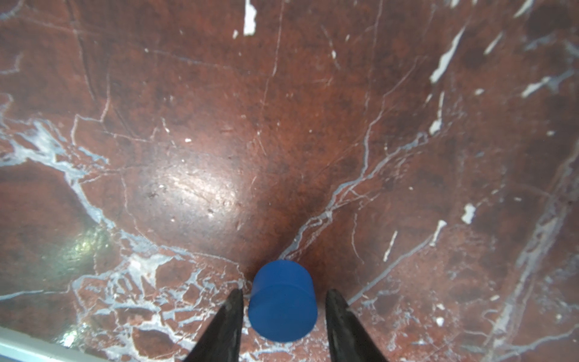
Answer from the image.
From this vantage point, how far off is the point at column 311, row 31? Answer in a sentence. In camera coordinates, the point at column 311, row 31 has a depth of 75 mm.
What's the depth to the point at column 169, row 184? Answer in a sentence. The depth at the point at column 169, row 184 is 90 mm.
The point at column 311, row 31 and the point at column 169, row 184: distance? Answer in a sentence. The segment joining the point at column 311, row 31 and the point at column 169, row 184 has a length of 82 mm.
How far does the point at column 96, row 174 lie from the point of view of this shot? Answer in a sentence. Measured from the camera, the point at column 96, row 174 is 90 mm away.
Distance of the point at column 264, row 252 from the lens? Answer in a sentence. Judging by eye, the point at column 264, row 252 is 97 mm from the camera.
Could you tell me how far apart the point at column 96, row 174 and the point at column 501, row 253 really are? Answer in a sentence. Measured in 3D, the distance from the point at column 96, row 174 to the point at column 501, row 253 is 187 mm.
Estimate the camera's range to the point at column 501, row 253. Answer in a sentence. From the lens, the point at column 501, row 253 is about 94 mm away.
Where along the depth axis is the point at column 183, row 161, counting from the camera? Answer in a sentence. Measured from the camera, the point at column 183, row 161 is 88 mm away.
